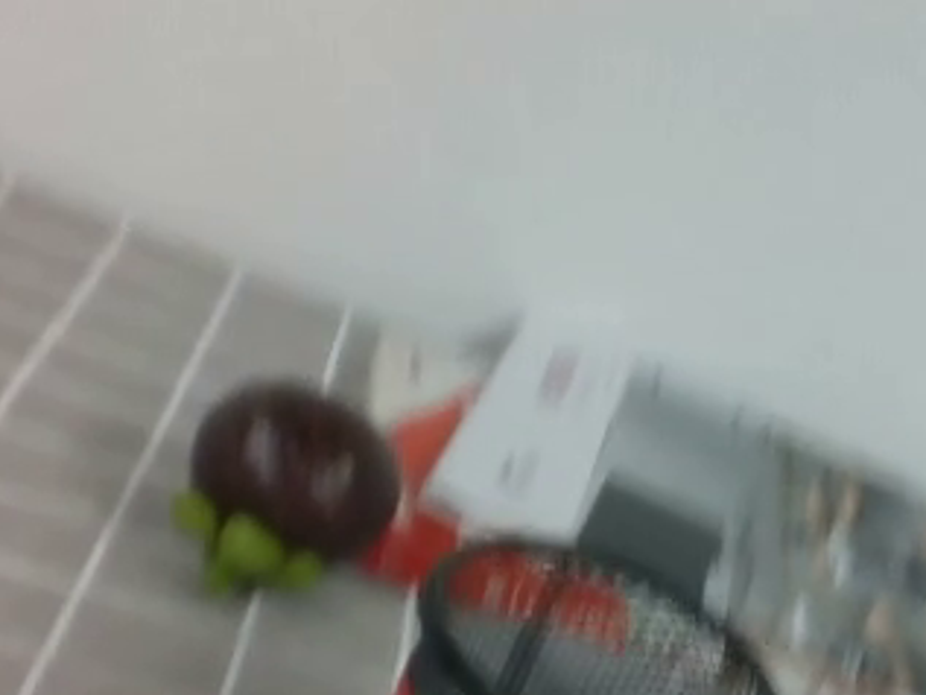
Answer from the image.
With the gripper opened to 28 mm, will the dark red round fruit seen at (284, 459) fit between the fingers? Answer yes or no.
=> no
